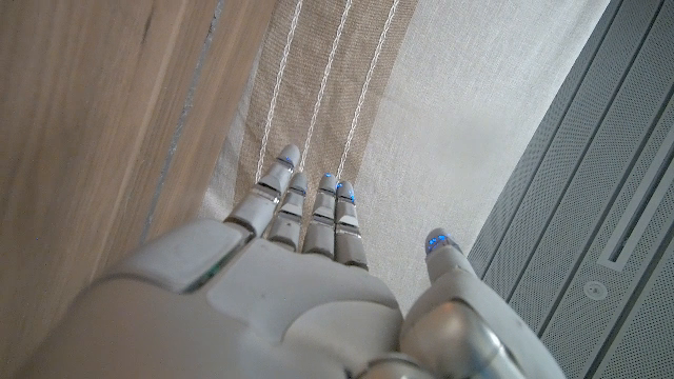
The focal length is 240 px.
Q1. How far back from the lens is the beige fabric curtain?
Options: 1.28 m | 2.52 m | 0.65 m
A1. 0.65 m

